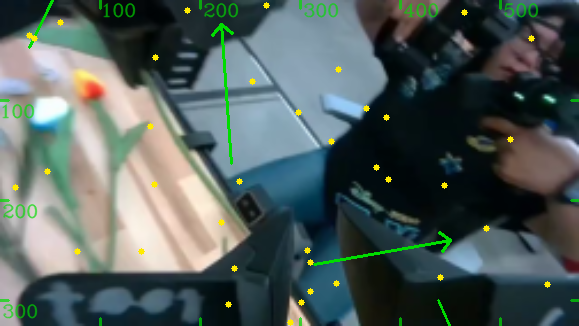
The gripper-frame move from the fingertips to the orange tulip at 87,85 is 30.2 cm left, 2.2 cm up and 32.9 cm forward.
